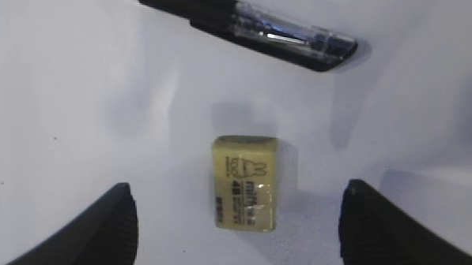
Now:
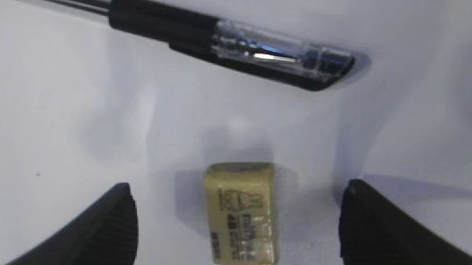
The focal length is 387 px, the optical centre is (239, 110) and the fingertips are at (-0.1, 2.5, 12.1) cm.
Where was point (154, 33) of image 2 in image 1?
[178, 10]
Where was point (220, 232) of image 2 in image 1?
[224, 197]
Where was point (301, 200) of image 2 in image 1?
[300, 173]
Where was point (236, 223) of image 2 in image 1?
[239, 189]
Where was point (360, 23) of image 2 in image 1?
[364, 13]
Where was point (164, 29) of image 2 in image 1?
[187, 7]
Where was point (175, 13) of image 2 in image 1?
out of view
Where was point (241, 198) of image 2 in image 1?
[246, 166]
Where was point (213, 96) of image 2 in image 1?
[226, 72]
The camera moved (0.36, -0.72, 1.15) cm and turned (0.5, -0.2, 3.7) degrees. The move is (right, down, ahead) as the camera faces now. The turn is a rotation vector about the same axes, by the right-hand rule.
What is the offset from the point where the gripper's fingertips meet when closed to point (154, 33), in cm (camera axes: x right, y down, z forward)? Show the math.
Match in image 1: (178, 10)
Lens distortion: small
With the camera's turn undone = (178, 10) rotated by (-0.5, 0.2, -3.7) degrees = (173, 18)
Disparity in x = 173 - 154 = 19 px
Pixels from centre = 173 - 239 = -66 px
Depth = (focal length * move right - pixels from centre * move ahead) / disparity = (387 * 0.36 - (-66) * 1.15) / 19 = (139.32 - (-75.9)) / 19 = 215.22 / 19 = 11.3 cm
Right of the camera = (x - centre x) * depth / focal length = (154 - 239) * 11.3 / 387 = -2.5 cm
Down from the camera = (y - centre y) * depth / focal length = (33 - 110) * 11.3 / 387 = -2.2 cm
From the fingertips = (right, down, depth) - fingertips = (-2.5, -2.2, 11.3) - (-0.1, 2.5, 12.1) = (-2.4, -4.7, -0.8) cm
Is that point where the fingertips would close? no
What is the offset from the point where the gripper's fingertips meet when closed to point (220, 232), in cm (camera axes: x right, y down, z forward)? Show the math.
Match in image 1: (224, 197)
Lens distortion: small
With the camera's turn undone = (224, 197) rotated by (-0.5, 0.2, -3.7) degrees = (231, 201)
Disparity in y = 201 - 232 = -31 px
Pixels from centre = 201 - 110 = 91 px
Depth = (focal length * move down - pixels from centre * move ahead) / disparity = (387 * (-0.72) - 91 * 1.15) / (-31) = (-278.64 - 104.65) / (-31) = -383.29 / (-31) = 12.4 cm
Right of the camera = (x - centre x) * depth / focal length = (220 - 239) * 12.4 / 387 = -0.6 cm
Down from the camera = (y - centre y) * depth / focal length = (232 - 110) * 12.4 / 387 = 3.9 cm
From the fingertips = (right, down, depth) - fingertips = (-0.6, 3.9, 12.4) - (-0.1, 2.5, 12.1) = (-0.5, 1.4, 0.3) cm
Is that point where the fingertips would close? maybe
